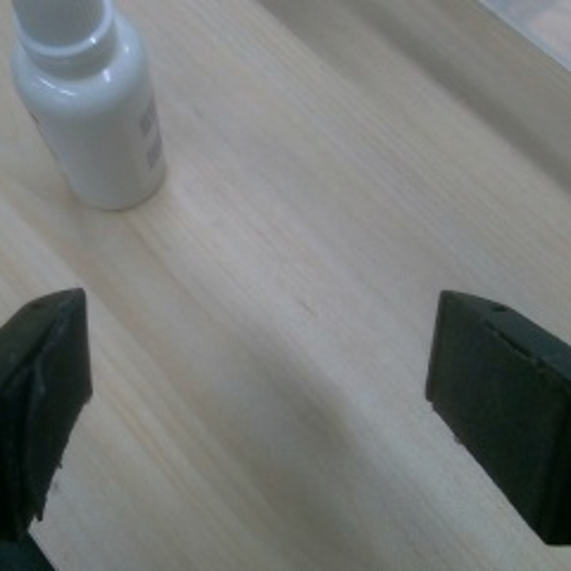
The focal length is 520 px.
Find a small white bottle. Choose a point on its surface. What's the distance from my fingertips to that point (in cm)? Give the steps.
Where the fingertips would meet: pixel (251, 315), depth: about 11.2 cm
Small white bottle: pixel (79, 63), depth: about 10.7 cm
Ahead = object depth - fingertip depth = 10.7 - 11.2 = -0.5 cm
Right of the fingertips: about -3.6 cm
Down from the fingertips: about -5.3 cm
Straight-line distance = sqrt(ahead^2 + right^2 + down^2) = sqrt((-0.5)^2 + (-3.6)^2 + (-5.3)^2) = 6.4 cm
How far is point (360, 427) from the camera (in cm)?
14.1
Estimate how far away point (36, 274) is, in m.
0.152
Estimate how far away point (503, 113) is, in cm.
16.7
